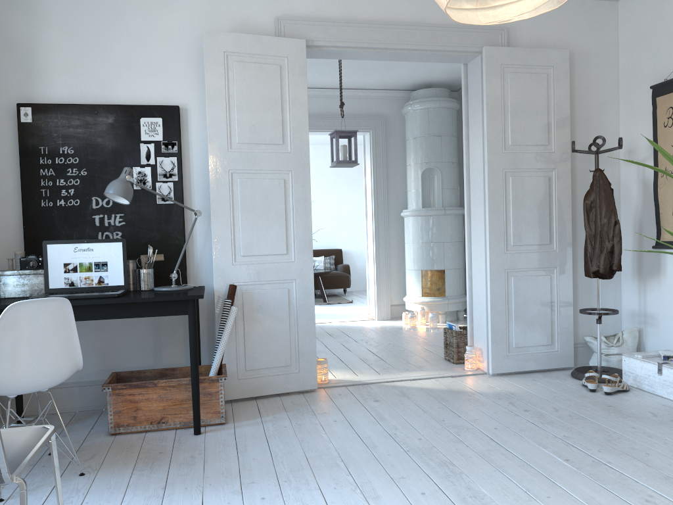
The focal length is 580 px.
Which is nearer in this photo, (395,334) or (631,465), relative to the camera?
(631,465)

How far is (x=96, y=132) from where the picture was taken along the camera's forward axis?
3.61 metres

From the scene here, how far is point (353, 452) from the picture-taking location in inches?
111

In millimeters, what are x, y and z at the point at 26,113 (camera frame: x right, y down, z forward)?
(-1875, -906, 3525)

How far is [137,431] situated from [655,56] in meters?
4.15

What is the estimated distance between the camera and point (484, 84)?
413cm

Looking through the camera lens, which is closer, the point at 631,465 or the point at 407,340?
the point at 631,465

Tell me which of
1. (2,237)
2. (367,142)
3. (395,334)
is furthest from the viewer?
(367,142)

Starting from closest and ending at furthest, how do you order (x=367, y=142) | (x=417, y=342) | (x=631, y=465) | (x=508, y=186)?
(x=631, y=465), (x=508, y=186), (x=417, y=342), (x=367, y=142)

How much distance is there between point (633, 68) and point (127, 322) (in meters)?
3.99

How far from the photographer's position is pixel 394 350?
17.3 feet

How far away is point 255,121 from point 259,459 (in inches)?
82.2

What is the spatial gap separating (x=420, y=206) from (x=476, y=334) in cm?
267

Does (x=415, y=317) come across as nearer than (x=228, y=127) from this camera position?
No

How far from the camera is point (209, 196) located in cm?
366

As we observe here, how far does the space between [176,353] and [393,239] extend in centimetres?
397

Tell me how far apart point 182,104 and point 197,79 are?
0.62 ft

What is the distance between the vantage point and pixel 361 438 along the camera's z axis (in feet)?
9.87

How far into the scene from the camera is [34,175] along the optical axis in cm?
354

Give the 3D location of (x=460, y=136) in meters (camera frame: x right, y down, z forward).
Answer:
(1.57, -1.61, 7.40)

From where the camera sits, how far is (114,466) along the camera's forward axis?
2.73 metres

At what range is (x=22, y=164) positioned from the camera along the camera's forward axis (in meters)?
3.53

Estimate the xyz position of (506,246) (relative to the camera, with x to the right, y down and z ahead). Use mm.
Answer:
(1221, -117, 4187)
